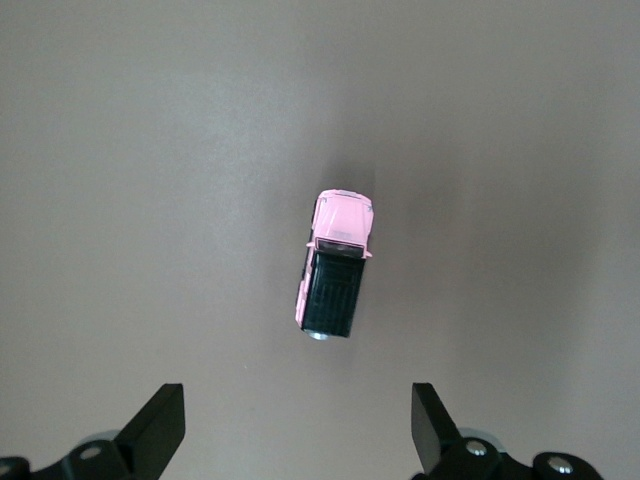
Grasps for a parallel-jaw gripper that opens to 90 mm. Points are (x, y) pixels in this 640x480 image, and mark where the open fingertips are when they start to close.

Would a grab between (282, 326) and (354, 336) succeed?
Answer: No

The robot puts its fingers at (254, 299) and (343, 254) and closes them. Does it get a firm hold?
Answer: No

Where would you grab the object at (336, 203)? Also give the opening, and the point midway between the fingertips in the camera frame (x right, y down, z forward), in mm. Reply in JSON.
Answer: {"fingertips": [[296, 255], [369, 269]], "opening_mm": 67, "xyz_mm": [9, 16, 348]}

